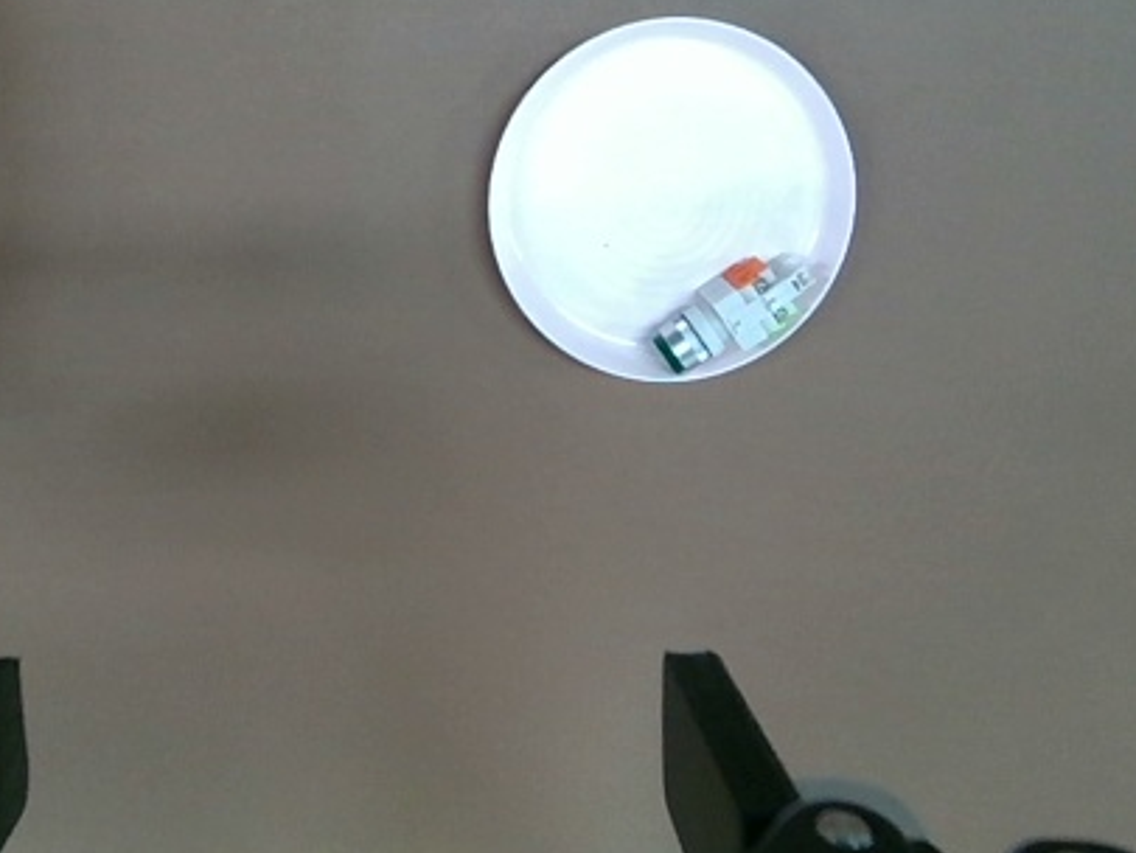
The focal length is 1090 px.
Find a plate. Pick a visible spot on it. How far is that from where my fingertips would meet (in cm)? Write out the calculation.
Where the fingertips would meet: at (344, 674), depth ≈ 16.4 cm
Plate: at (674, 150), depth ≈ 56.4 cm
Forward = object depth - fingertip depth = 56.4 - 16.4 = 40.0 cm
Right of the fingertips ≈ 14.5 cm
Down from the fingertips ≈ -12.7 cm
Distance = √(forward² + right² + down²) = √(40.0² + 14.5² + (-12.7)²) = 44.4 cm
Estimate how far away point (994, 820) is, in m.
0.63
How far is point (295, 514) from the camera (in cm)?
60.7
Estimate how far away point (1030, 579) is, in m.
0.60
